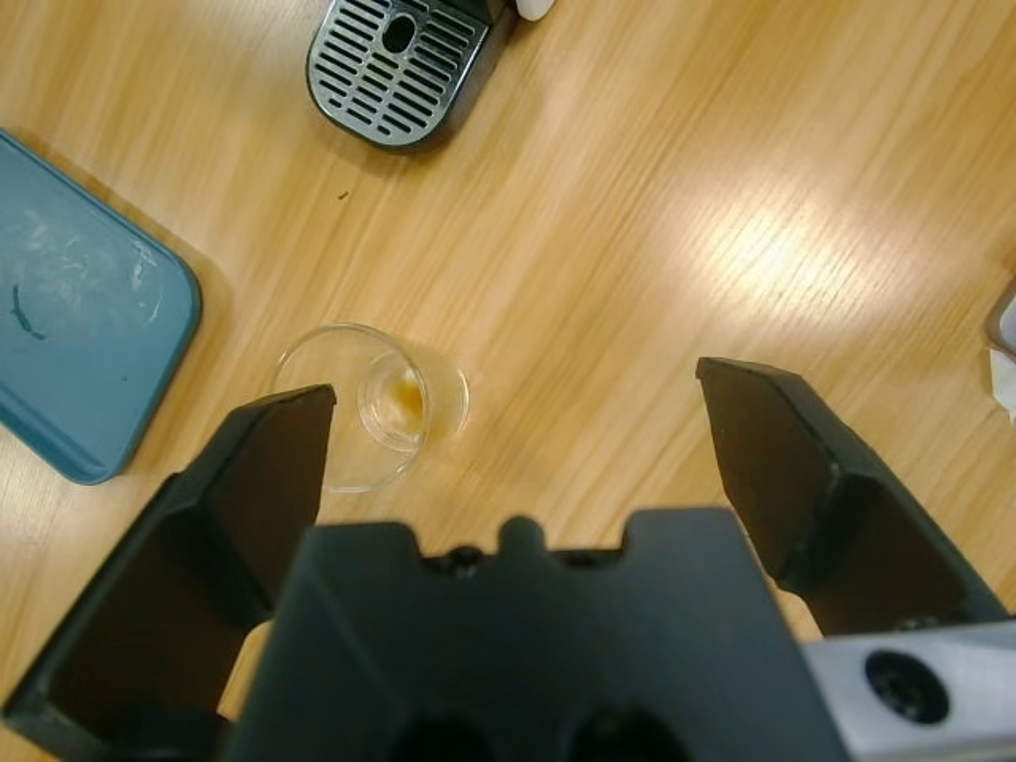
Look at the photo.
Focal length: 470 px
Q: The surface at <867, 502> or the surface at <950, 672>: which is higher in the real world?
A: the surface at <950, 672>
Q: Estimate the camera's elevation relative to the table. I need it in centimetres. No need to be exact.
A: approximately 27 centimetres
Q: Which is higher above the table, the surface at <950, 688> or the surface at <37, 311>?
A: the surface at <950, 688>
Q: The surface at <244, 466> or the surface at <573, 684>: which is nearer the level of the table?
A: the surface at <244, 466>
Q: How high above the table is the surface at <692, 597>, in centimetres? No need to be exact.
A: approximately 22 centimetres
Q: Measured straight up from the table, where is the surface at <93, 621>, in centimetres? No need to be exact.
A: approximately 22 centimetres
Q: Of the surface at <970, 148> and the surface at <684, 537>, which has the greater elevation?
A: the surface at <684, 537>
